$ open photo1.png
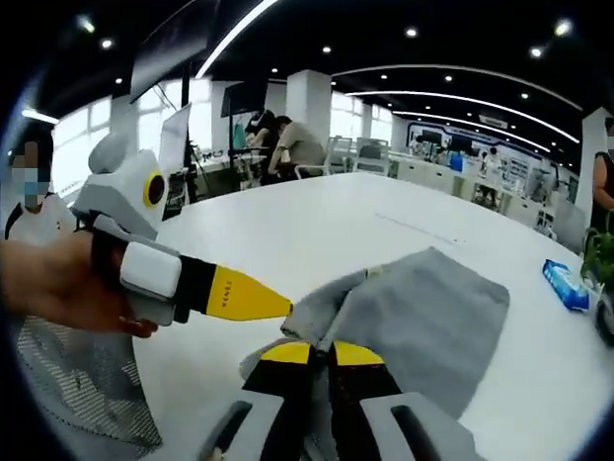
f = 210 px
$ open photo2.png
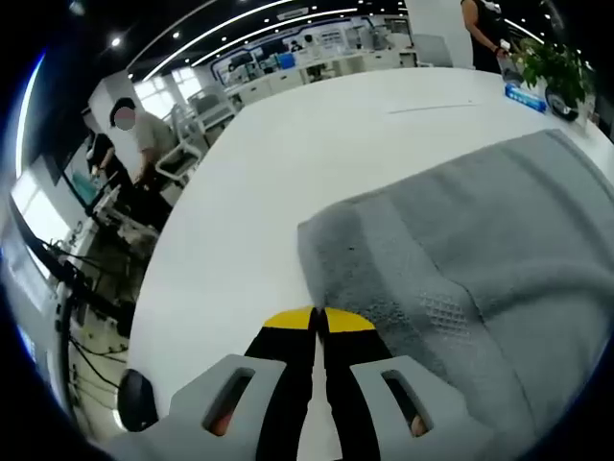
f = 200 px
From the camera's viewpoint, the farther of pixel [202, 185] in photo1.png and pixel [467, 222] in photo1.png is pixel [202, 185] in photo1.png.
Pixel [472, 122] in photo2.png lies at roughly 0.9 feet from the camera.
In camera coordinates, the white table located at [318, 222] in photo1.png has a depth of 1.5 feet.
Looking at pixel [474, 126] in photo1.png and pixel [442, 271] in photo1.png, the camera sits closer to pixel [442, 271] in photo1.png.
